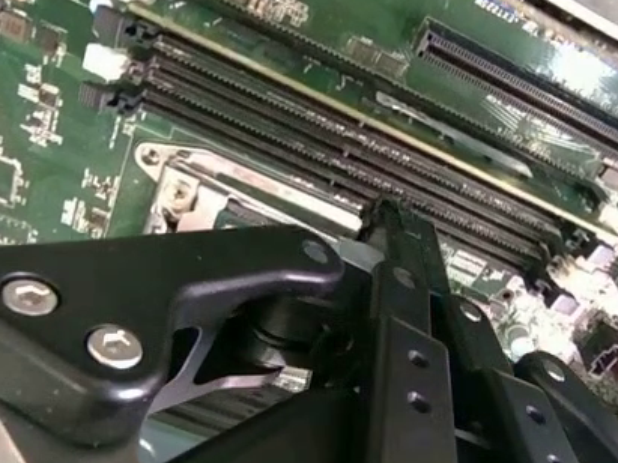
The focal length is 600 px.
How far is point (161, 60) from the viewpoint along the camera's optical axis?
170 millimetres

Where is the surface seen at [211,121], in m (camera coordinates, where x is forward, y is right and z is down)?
(0.177, -0.028, -0.031)

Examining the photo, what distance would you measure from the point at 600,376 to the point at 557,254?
6.9 cm

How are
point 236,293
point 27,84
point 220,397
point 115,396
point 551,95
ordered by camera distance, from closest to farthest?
point 115,396 → point 236,293 → point 551,95 → point 27,84 → point 220,397

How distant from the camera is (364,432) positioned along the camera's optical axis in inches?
2.95

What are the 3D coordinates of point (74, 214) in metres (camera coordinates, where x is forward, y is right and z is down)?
(0.203, -0.077, -0.005)

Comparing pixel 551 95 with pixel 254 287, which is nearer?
pixel 254 287

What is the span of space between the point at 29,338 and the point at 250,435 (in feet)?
0.094

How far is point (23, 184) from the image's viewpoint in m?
0.200

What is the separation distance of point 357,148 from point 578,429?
10.2 centimetres

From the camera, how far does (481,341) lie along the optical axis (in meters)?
0.114

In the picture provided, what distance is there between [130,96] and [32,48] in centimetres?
3.5

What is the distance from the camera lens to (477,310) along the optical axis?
4.99 inches

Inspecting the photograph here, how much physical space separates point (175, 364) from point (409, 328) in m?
0.039

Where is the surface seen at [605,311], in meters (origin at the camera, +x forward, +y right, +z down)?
(0.200, 0.104, 0.028)

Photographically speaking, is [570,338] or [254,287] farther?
[570,338]

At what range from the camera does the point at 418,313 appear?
10.8 cm

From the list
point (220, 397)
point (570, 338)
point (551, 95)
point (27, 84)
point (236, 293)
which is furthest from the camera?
point (220, 397)

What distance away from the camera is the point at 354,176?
18.4 cm

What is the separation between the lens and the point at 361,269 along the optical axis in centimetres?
12.2

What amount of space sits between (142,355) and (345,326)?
0.046 metres

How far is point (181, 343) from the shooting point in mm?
99

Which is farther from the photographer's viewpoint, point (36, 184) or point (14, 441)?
point (36, 184)
